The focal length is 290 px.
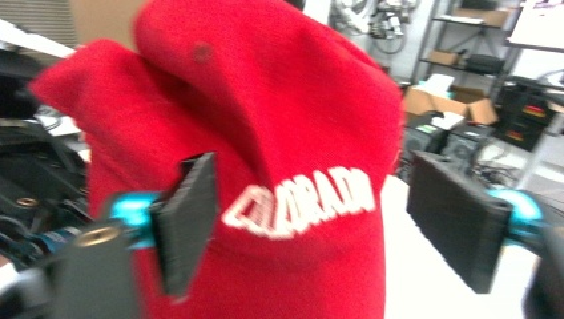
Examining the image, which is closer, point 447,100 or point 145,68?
point 145,68

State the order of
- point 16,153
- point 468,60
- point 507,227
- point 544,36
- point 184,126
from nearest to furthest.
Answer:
point 507,227, point 184,126, point 16,153, point 544,36, point 468,60

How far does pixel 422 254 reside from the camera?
0.339 m

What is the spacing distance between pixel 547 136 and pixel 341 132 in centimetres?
177.8

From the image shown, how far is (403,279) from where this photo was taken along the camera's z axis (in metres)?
0.306

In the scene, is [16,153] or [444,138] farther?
[444,138]

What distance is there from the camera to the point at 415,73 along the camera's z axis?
118.72 inches

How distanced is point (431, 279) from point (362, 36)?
119.12 inches

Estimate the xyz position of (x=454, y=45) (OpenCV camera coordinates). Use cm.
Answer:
(172.6, -113.3, 287.1)

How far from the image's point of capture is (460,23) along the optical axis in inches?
105.18

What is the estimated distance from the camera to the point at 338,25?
279.6cm

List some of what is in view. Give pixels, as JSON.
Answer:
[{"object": "cap", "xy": [266, 100]}]

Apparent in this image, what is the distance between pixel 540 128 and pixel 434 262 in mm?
2533

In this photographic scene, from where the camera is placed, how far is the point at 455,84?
8.909 feet

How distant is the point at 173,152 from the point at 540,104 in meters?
2.820

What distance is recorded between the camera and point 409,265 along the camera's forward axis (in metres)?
0.324

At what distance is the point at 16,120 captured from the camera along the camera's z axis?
0.555 feet

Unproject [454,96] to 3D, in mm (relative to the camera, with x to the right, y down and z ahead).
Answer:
(1509, -548, 2513)
